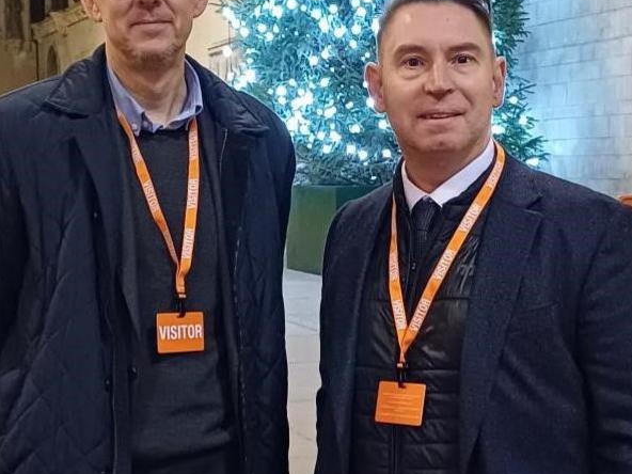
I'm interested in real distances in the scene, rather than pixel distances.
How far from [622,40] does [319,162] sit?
3.40 metres

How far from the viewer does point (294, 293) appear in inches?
539

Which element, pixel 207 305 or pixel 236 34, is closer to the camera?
pixel 207 305

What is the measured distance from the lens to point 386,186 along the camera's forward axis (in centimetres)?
251

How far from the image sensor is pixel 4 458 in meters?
2.24

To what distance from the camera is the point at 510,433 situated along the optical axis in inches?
84.3

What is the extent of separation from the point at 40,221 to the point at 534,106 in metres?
14.4

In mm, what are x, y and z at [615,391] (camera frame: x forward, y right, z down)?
(2134, 461, 237)

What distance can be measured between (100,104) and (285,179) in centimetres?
42

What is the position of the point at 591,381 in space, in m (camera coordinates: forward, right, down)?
(2.16, 0.43, 0.22)

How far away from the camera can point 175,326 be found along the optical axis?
230 centimetres

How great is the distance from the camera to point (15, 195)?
2310 millimetres

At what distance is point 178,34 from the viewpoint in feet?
7.75

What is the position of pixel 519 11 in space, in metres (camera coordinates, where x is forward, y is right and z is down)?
(15.36, 2.23, -2.47)

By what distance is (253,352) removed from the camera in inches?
93.3

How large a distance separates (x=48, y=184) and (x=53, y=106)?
135 millimetres

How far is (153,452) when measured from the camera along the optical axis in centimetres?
229

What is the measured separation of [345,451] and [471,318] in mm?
303

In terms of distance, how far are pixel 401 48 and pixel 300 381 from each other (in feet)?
20.8

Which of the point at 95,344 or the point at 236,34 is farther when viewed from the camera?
the point at 236,34

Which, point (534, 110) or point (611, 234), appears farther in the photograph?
point (534, 110)
